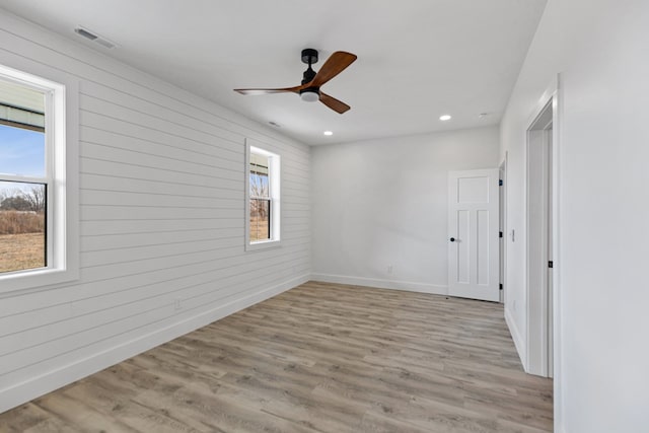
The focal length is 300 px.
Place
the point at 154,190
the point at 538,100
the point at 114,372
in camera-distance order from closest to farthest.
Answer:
the point at 538,100 < the point at 114,372 < the point at 154,190

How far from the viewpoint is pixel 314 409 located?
214 cm

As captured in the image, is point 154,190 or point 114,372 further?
point 154,190

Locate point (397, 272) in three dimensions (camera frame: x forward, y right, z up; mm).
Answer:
(5559, 1322, -1017)

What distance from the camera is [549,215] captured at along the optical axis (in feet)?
8.10

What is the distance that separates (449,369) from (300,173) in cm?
424

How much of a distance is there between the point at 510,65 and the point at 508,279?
2.37 metres

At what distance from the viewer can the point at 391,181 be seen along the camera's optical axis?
562cm

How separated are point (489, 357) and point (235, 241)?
3278 millimetres

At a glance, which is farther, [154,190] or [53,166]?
[154,190]

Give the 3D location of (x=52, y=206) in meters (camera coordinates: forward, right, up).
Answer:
(2.42, -2.16, 0.08)

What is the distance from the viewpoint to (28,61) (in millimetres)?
2246

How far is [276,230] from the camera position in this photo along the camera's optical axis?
5.28m

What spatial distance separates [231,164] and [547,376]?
4.09m

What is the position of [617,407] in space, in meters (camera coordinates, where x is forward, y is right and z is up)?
(1.11, 1.06, -0.69)

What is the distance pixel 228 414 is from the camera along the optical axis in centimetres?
210

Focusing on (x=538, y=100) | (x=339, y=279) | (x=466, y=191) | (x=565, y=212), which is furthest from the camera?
(x=339, y=279)

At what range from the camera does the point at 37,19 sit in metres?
2.22

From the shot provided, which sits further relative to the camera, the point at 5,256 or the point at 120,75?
the point at 120,75

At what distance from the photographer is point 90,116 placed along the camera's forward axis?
261cm

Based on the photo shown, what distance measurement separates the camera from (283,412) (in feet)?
6.94

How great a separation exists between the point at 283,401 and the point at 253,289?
2.49 m

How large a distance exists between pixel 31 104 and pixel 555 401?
4200mm
